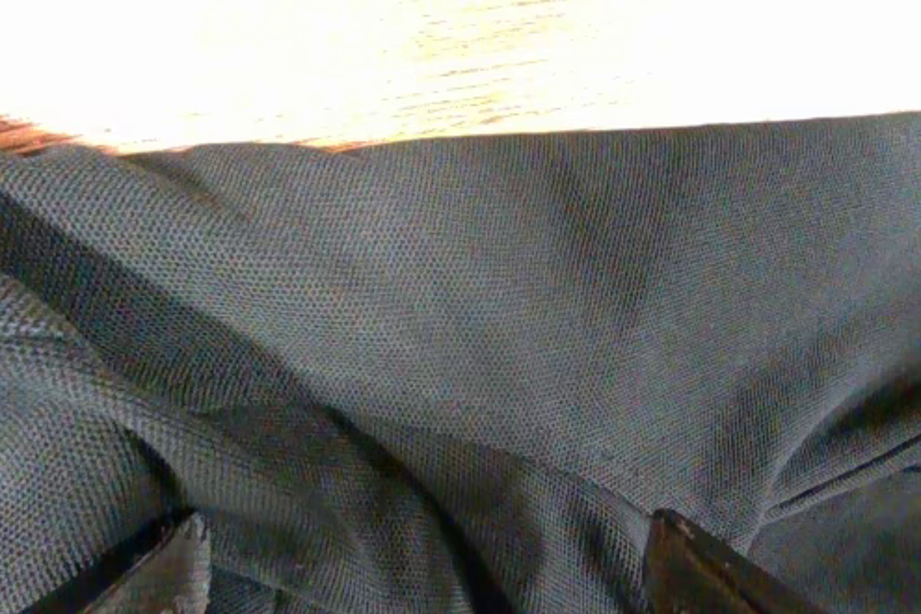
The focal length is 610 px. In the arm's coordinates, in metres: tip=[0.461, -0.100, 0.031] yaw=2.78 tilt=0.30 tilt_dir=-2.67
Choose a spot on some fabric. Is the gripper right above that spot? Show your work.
Fabric: pixel (425, 352)
Going straight down, the gripper lands at: (399, 457)
Gap right in the image ≈ 0.006 m
Gap up in the image ≈ 0.021 m
Image right, in the arm's axes = (cos(yaw), sin(yaw)) = (cos(2.78), sin(2.78)) = (-0.935, 0.354)
Image up, in the arm's axes = (-sin(yaw), cos(yaw)) = (-0.354, -0.935)
Move = gap right × image right + gap up × image up = 0.006 × (-0.935, 0.354) + 0.021 × (-0.354, -0.935) = (-0.013, -0.018) m
Target = tip + move = (0.461, -0.100) + (-0.013, -0.018) = (0.448, -0.118) m
Length of the move = √((-0.013)² + (-0.018)²) = 0.022 m
Lined up (within 0.02 m)? 0.022 ≥ 0.02, so no
